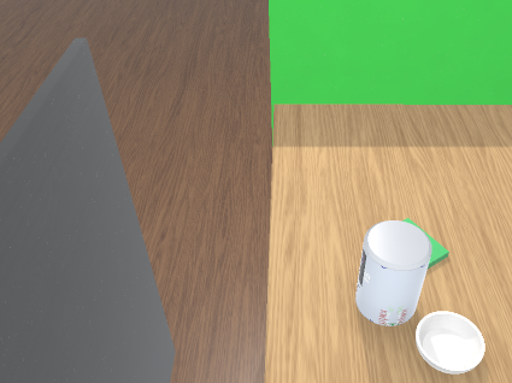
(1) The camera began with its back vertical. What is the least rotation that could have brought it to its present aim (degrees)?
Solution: 41
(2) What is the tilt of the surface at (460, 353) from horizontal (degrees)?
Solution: 0
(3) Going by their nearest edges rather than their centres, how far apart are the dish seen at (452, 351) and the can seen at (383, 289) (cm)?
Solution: 1.5
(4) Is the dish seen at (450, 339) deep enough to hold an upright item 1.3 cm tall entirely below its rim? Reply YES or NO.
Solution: YES.
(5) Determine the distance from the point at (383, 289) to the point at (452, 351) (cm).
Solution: 11.0
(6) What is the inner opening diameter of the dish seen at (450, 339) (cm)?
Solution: 6.9
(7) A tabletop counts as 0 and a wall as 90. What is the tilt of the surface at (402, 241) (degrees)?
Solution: 0
